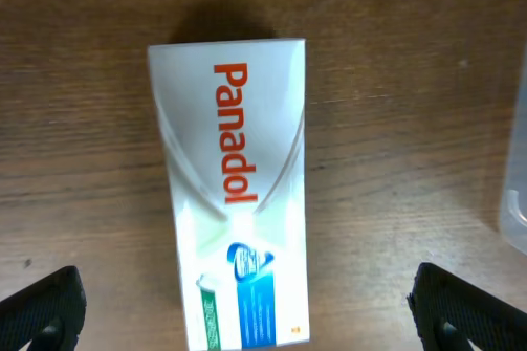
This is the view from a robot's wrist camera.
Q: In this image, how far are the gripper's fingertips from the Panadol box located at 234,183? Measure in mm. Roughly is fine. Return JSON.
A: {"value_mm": 36}
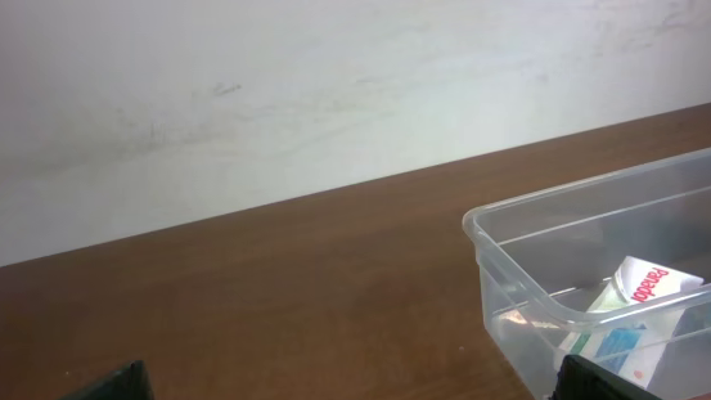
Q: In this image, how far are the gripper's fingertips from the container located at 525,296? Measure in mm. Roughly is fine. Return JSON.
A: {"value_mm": 165}
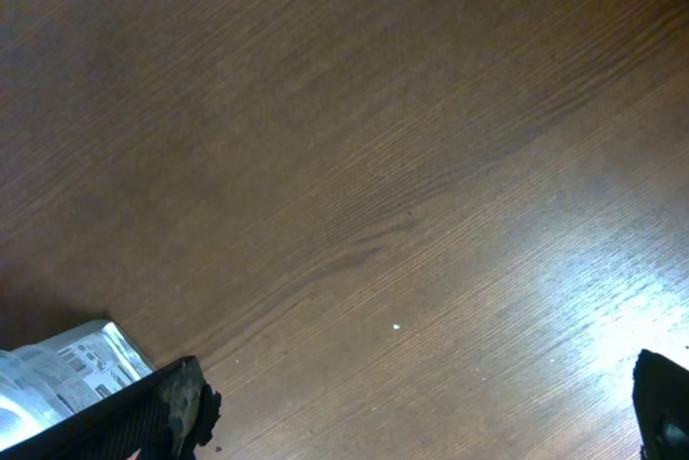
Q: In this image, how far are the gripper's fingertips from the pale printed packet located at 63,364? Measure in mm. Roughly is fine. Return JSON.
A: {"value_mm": 276}
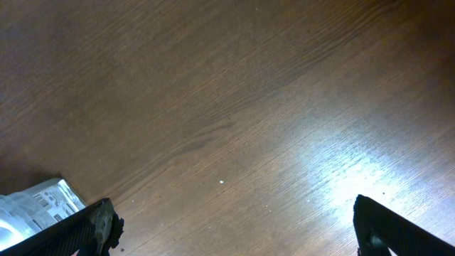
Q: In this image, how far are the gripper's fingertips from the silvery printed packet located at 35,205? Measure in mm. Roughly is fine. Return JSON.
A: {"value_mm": 274}
